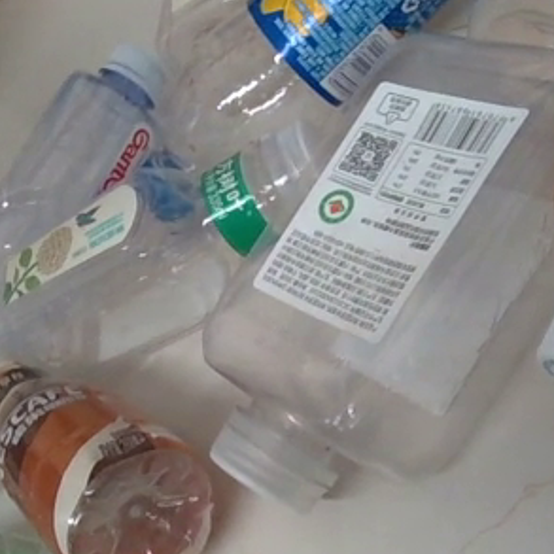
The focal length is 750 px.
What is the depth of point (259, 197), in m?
0.282
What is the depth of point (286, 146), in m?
0.280
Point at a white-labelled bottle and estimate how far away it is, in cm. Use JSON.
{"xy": [375, 333], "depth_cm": 21.5}
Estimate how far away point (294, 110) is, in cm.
30.4
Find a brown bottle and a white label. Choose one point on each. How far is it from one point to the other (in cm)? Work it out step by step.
Brown bottle: pixel (114, 494), depth ≈ 23.9 cm
White label: pixel (399, 184), depth ≈ 23.6 cm
Difference in the image plane ≈ 13.5 cm
Depth difference = 23.9 - 23.6 = 0.3 cm
Distance = √(difference in the image plane² + depth difference²) = √(13.5² + 0.3²) = 13.5 cm
